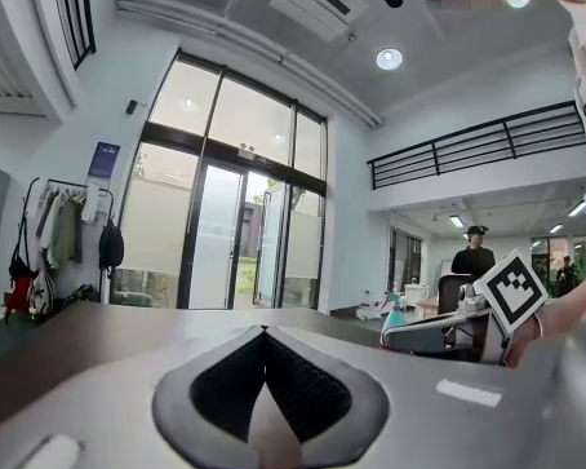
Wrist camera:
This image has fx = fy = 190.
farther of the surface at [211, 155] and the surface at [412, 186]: surface at [412, 186]
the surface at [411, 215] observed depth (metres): 5.0
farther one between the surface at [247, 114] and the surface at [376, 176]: surface at [376, 176]
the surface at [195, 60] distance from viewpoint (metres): 2.5
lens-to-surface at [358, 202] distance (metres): 4.3
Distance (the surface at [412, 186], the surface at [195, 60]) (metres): 4.8
